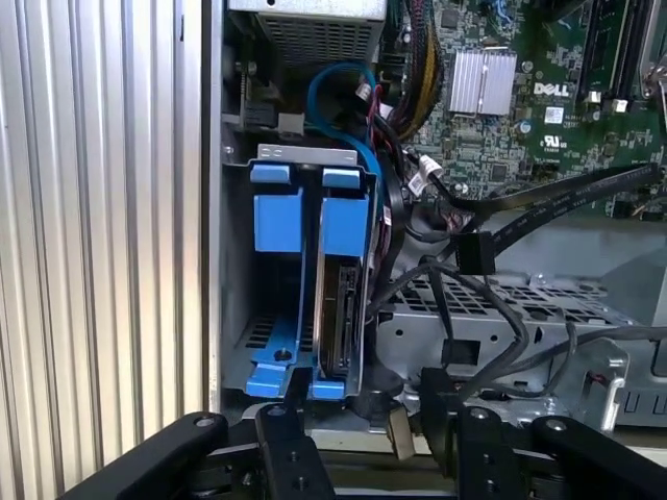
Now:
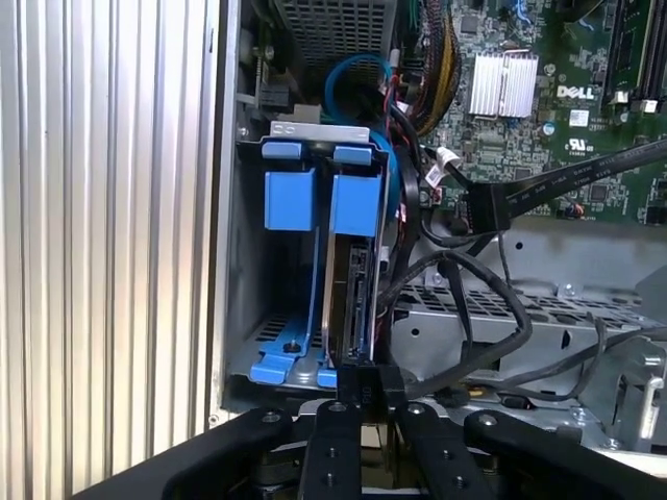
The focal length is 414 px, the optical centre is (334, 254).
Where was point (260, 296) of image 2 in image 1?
[247, 302]
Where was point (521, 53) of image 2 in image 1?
[500, 50]
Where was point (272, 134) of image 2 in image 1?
[260, 157]
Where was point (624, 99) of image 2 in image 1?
[597, 99]
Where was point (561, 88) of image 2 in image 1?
[537, 85]
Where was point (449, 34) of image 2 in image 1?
[432, 41]
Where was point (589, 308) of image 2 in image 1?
[559, 299]
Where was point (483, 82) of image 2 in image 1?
[462, 79]
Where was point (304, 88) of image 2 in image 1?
[285, 90]
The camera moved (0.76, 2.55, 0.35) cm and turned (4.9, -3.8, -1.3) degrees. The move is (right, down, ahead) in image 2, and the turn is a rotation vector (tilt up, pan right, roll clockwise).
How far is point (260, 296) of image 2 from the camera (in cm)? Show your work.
Match in image 1: (247, 302)
Lens distortion: small
Corrected for the turn = (247, 302) rotated by (-4.9, 3.8, 1.3) degrees = (273, 336)
Disparity in y = 336 - 296 = 40 px
Pixels from centre = 336 - 254 = 82 px
Depth = (focal length · move down - pixels from centre · move ahead) / disparity = (414 · 2.55 - 82 · 0.35) / 40 = (1055.7 - 28.7) / 40 = 1027 / 40 = 25.7 cm
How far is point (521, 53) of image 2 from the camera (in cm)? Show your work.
Match in image 1: (500, 50)
Lens distortion: small
Corrected for the turn = (500, 50) rotated by (-4.9, 3.8, 1.3) degrees = (530, 91)
Disparity in y = 91 - 53 = 38 px
Pixels from centre = 91 - 254 = -163 px
Depth = (focal length · move down - pixels from centre · move ahead) / disparity = (414 · 2.55 - (-163) · 0.35) / 38 = (1055.7 - (-57.05)) / 38 = 1112.75 / 38 = 29.3 cm
